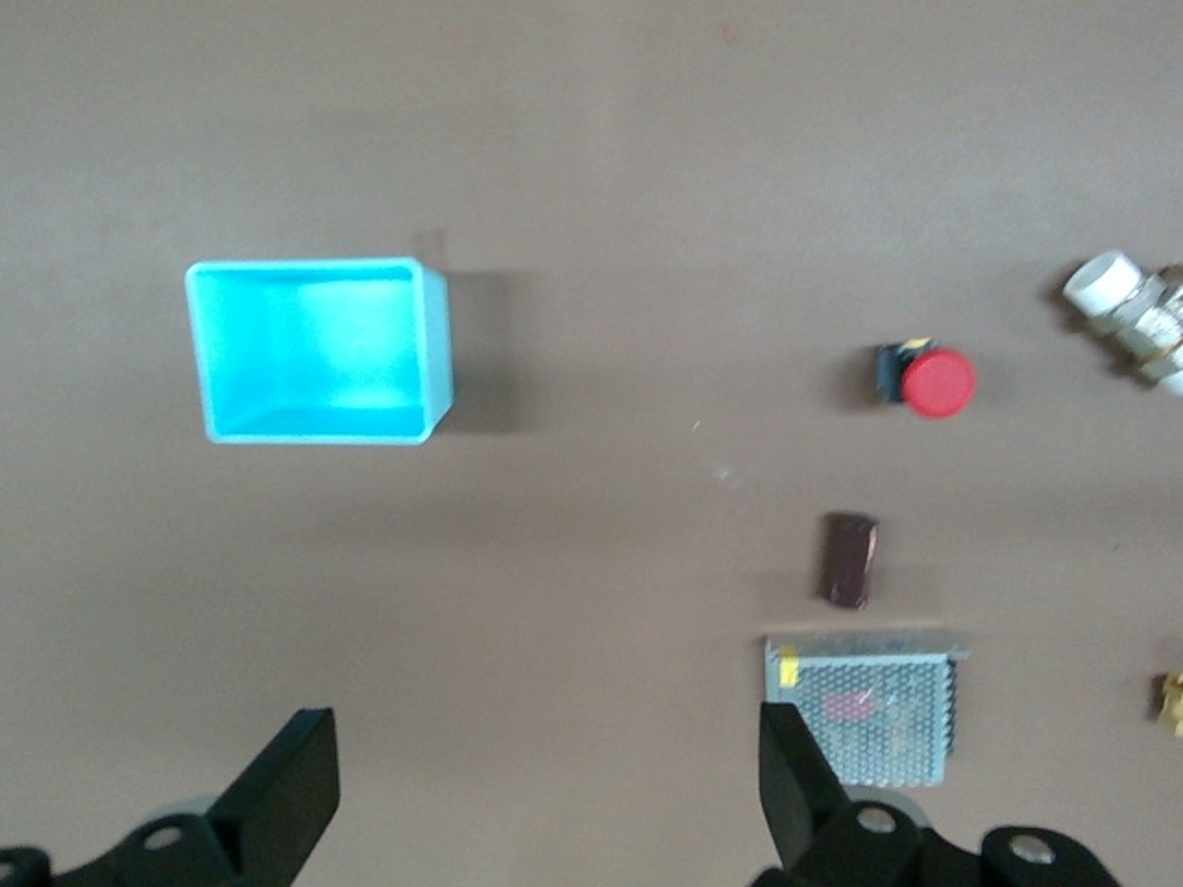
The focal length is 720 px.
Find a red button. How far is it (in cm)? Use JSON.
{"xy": [938, 379], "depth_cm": 39.5}
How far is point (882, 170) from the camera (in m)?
0.442
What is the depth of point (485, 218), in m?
0.470
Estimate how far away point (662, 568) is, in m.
0.513
